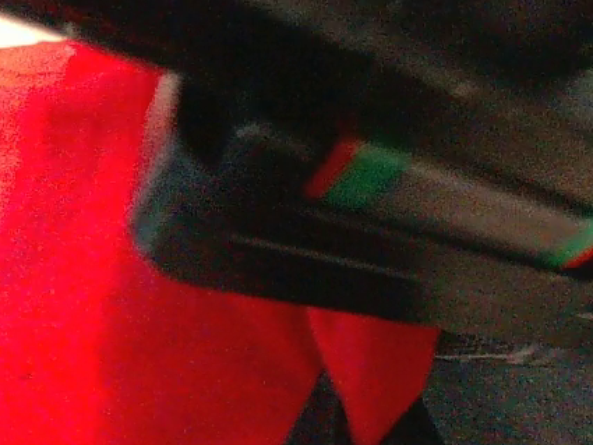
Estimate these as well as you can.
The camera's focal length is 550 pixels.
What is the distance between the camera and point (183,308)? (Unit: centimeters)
16.9 cm.
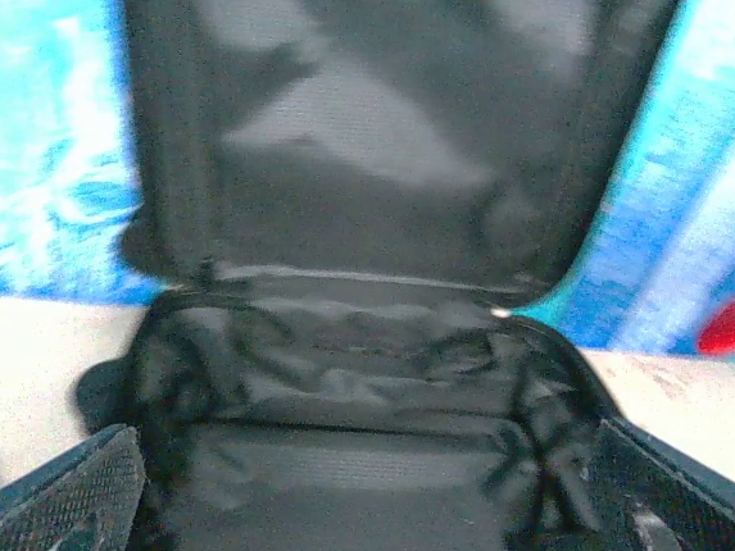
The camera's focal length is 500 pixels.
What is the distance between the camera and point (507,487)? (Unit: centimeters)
39.8 cm.
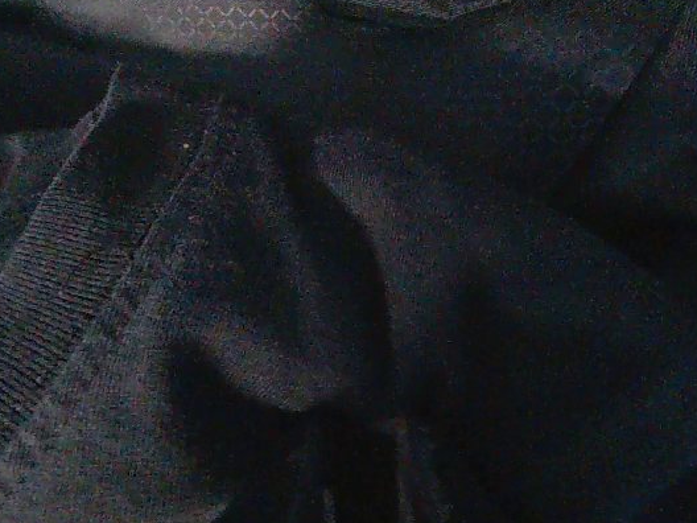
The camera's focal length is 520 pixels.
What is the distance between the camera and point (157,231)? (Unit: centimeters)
8.4 cm.
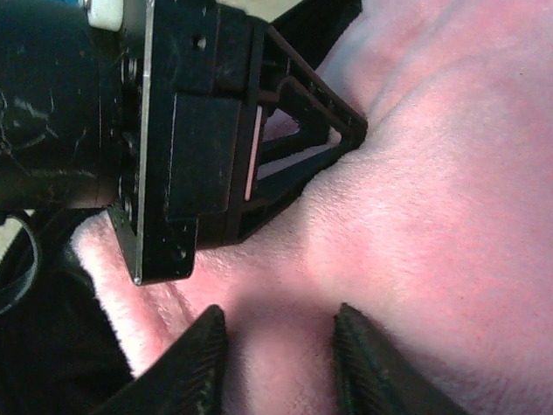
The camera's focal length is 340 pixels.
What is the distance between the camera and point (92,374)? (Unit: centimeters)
14.2 cm.
